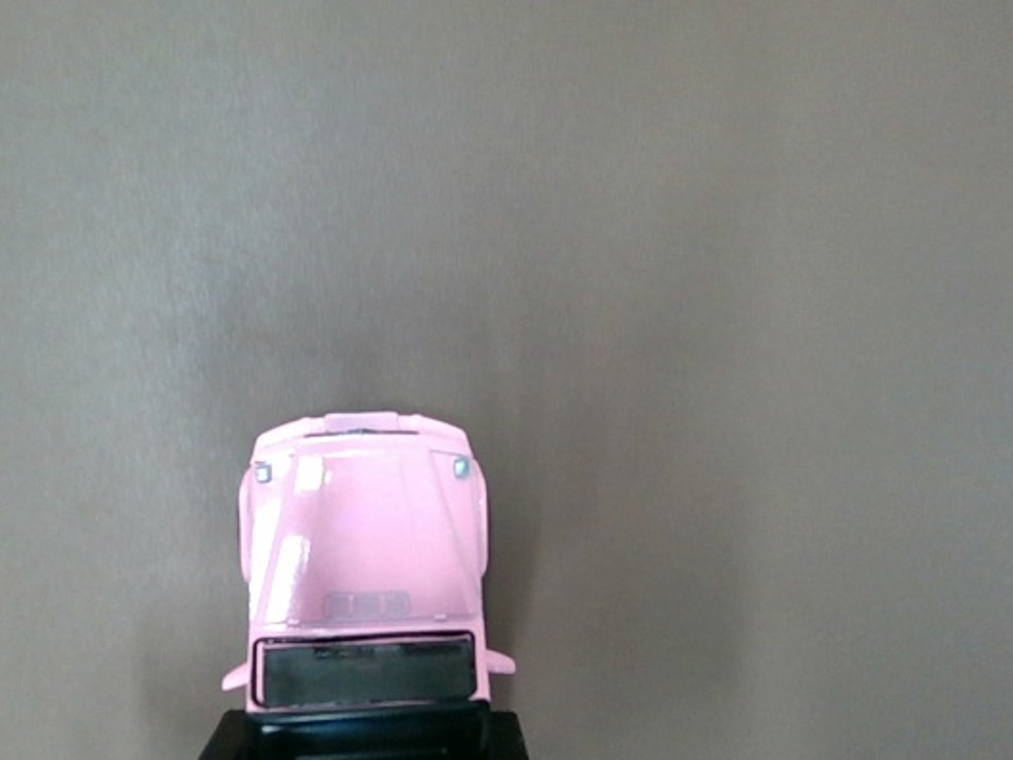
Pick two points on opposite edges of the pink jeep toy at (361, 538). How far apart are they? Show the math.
Real size ~ 5.7 cm
Endpoints: (355, 415), (370, 705)
Size in pixels = sqrt((370 - 355)**2 + (705 - 415)**2) = 290 px
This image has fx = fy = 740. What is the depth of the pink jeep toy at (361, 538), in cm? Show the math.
Depth = focal length * real size / size in pixels = 740 * 5.7 / 290 = 14.5 cm
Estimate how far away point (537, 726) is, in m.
0.18
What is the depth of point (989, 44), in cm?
17.2
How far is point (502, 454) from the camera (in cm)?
17.1
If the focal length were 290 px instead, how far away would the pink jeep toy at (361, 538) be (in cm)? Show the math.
Depth = focal length * real size / size in pixels = 290 * 5.7 / 290 = 5.7 cm
